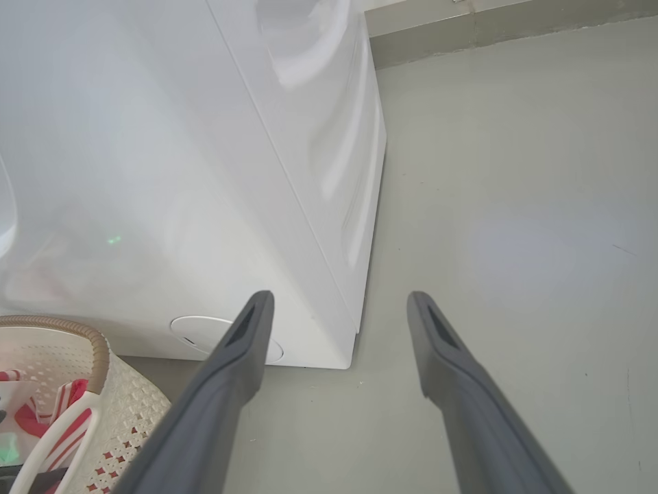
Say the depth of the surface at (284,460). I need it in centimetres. 31.6cm
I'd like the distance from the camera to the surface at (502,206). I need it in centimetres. 43.2cm
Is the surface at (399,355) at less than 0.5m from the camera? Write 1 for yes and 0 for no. 1
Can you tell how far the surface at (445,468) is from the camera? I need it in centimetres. 27.5cm
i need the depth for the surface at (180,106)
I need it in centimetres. 12.5cm
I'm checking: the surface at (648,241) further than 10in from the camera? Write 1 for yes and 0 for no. 1
